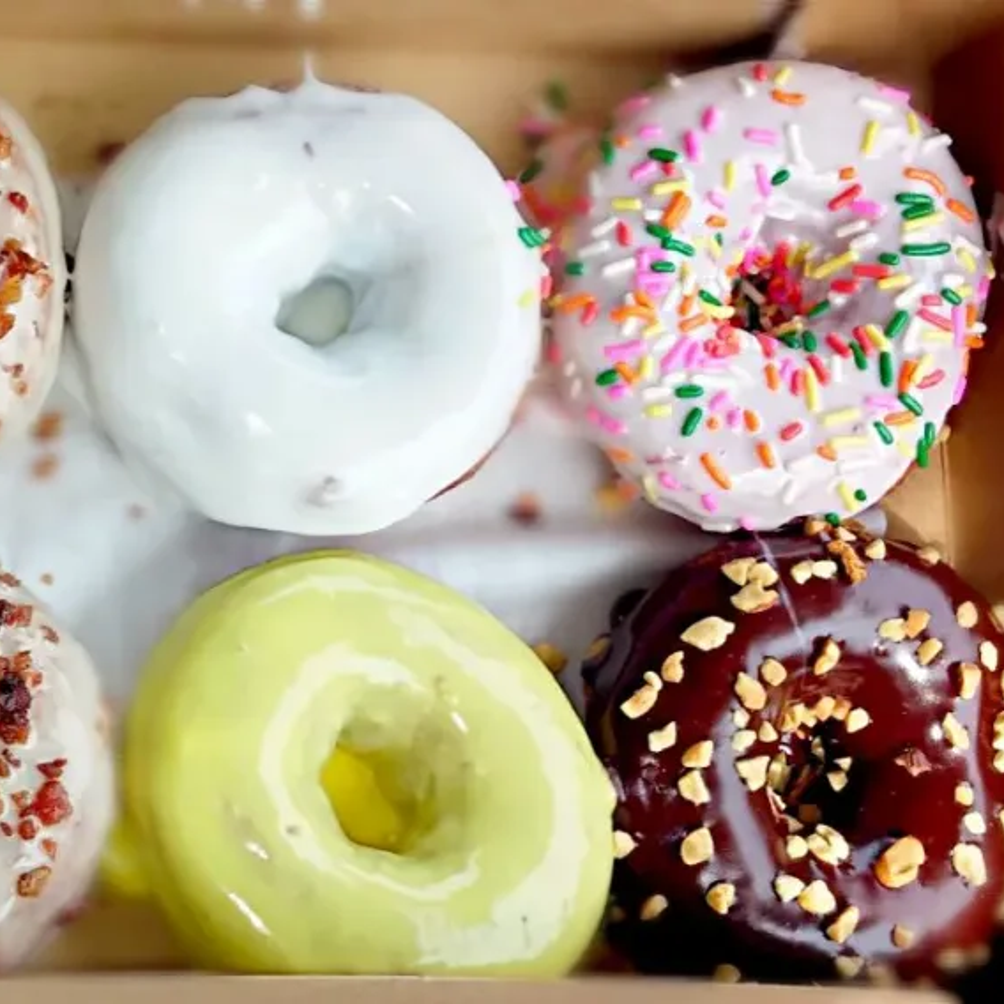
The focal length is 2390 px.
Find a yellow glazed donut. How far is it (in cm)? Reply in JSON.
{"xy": [361, 782], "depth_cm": 43.6}
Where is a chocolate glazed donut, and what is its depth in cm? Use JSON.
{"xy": [821, 762], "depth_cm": 43.7}
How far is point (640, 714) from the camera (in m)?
0.419
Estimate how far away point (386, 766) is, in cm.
43.2
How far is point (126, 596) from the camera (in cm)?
43.7
